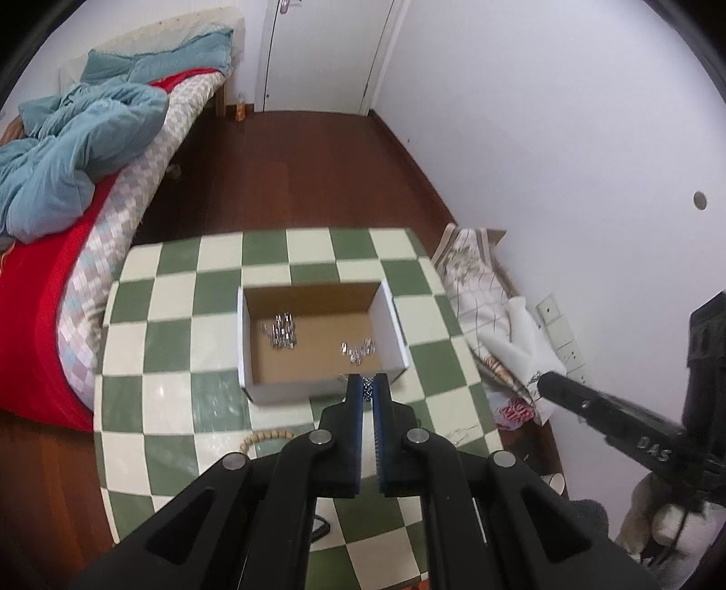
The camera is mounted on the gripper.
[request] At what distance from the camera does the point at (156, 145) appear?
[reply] About 53 cm.
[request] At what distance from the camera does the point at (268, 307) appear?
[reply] About 35 cm.
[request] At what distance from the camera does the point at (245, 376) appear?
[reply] About 26 cm.
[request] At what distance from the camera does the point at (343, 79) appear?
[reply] About 162 cm.
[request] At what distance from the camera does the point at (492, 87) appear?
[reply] About 80 cm.
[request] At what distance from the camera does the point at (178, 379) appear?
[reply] About 29 cm.
